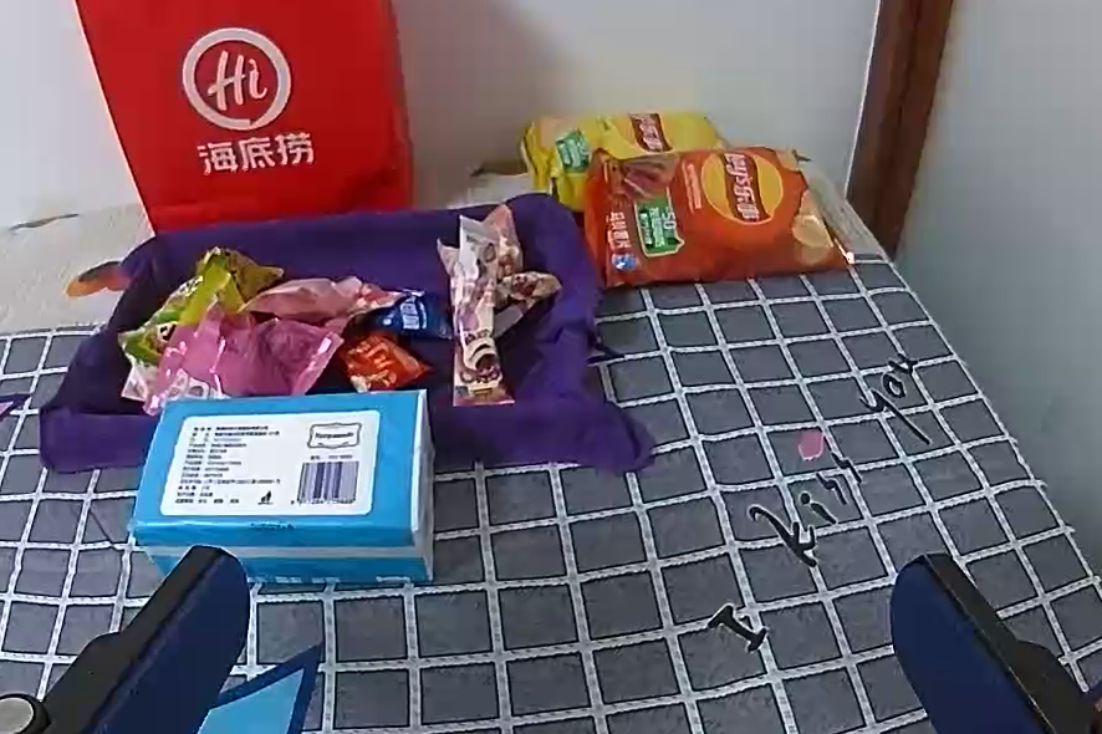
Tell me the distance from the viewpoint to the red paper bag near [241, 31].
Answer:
About 47.0 centimeters.
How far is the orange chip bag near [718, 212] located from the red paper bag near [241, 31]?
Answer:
About 36.7 centimeters.
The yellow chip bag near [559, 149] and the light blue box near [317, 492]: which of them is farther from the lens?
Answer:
The yellow chip bag.
